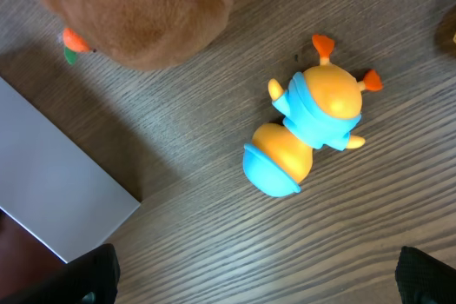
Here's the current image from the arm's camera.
Someone behind the camera has a finger on the yellow toy at x=319, y=103. Should I tell them to slide it left or right to reach the brown plush toy at x=149, y=33? left
Where should a robot be, right or left of the brown plush toy at x=149, y=33, to pull it away from the side edge of the picture it's nearest? right
